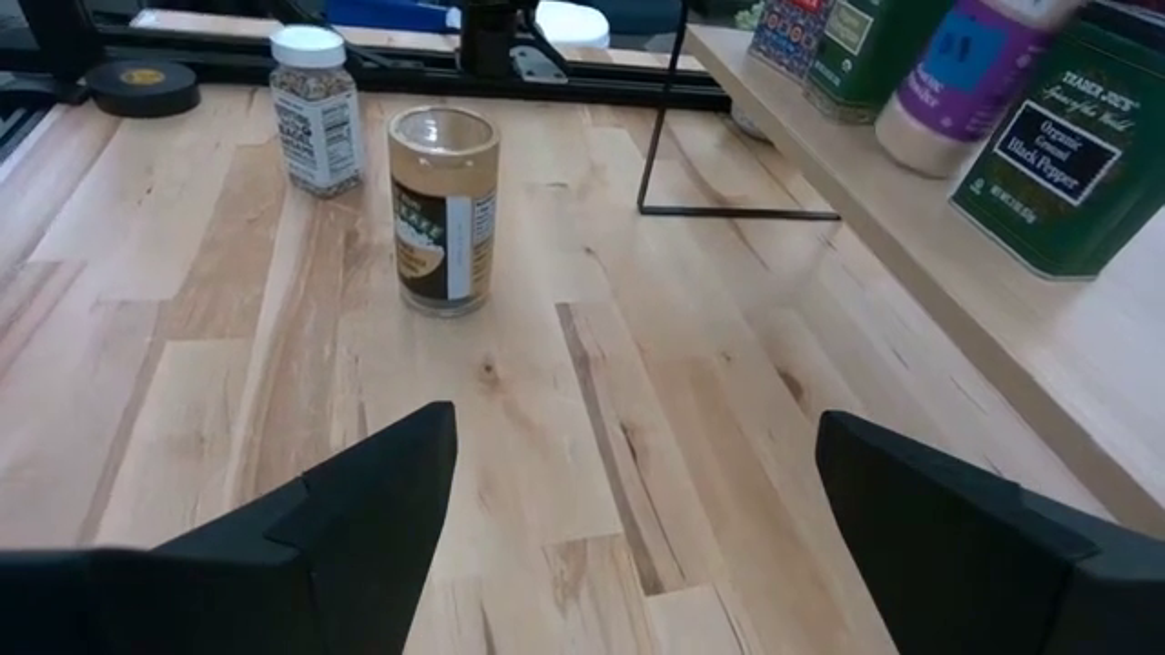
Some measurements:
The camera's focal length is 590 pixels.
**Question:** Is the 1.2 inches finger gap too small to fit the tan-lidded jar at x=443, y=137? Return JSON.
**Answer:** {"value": true}

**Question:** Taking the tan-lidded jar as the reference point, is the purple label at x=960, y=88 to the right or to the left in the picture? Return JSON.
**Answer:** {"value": "right"}

